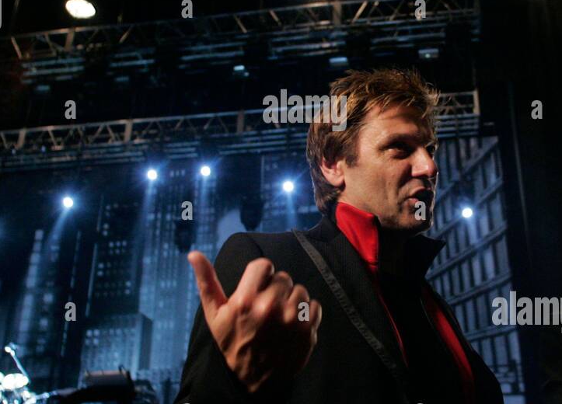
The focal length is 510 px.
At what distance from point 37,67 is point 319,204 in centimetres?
979

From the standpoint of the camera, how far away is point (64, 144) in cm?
1205

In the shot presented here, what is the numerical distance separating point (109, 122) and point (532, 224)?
883cm

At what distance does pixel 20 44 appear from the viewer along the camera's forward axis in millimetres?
9872

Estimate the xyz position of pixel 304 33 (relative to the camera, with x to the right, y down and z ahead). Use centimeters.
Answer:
(42, -299, 881)

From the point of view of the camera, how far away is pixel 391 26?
8.54m

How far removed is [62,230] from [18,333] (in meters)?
2.63

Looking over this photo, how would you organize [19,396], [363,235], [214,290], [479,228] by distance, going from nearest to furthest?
[214,290], [363,235], [19,396], [479,228]

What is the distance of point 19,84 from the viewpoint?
10.3 metres

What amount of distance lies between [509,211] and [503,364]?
370 cm

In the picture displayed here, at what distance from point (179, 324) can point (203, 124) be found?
16.1 feet

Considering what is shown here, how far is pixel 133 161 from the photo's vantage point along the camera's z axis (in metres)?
11.8

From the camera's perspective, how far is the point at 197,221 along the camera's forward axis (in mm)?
13457

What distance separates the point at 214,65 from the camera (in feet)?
31.5

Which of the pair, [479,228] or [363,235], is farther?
[479,228]

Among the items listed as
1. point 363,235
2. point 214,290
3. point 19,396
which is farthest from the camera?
point 19,396

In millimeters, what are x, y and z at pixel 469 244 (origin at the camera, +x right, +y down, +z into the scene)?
(4803, 1051, 12949)

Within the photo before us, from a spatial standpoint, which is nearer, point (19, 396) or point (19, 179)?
point (19, 396)

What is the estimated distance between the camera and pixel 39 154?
12039 mm

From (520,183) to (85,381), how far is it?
823 cm

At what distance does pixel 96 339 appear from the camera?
13322 millimetres

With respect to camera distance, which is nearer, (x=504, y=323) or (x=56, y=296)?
(x=504, y=323)

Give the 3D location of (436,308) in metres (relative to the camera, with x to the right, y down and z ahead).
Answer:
(0.54, 0.36, 1.78)
